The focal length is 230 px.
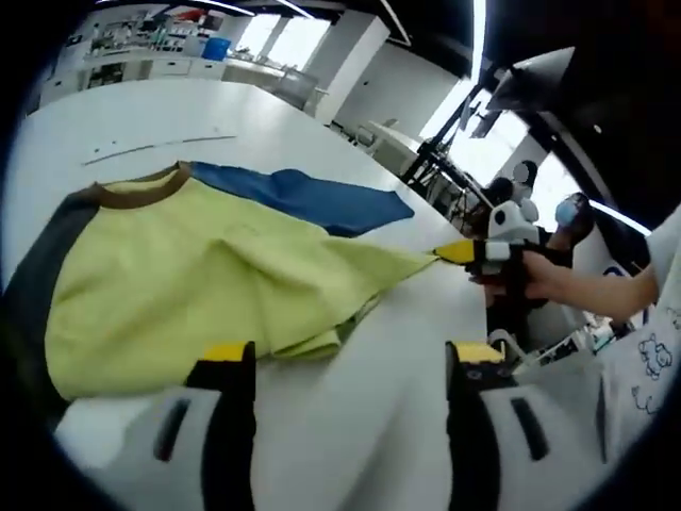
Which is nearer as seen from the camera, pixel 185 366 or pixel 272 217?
pixel 185 366

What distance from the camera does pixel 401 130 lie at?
414.3 centimetres

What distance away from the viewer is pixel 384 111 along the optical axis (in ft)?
13.400

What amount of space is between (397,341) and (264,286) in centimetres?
14.4

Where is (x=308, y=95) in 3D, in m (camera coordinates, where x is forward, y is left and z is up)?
(2.182, 0.485, 1.826)

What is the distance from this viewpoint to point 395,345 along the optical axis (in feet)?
0.689

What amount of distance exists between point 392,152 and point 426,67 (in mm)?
3188

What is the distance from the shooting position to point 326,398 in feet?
0.452

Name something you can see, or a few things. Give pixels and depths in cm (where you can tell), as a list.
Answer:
- white table [362, 426]: 13.3 cm
- blue sleeve [309, 200]: 30.7 cm
- yellow shirt [181, 287]: 13.1 cm
- dark sleeve [37, 282]
- brown collar [133, 196]

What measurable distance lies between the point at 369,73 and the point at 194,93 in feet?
15.981

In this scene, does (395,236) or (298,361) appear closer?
(298,361)

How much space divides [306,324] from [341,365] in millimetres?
52

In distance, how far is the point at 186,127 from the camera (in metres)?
0.280

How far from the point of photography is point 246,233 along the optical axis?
19.4cm

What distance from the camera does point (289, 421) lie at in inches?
4.44

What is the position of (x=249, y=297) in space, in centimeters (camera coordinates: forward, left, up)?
(15.7, 7.6, -3.7)

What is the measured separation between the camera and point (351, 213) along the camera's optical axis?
34.4 centimetres

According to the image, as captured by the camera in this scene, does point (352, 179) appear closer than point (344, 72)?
Yes
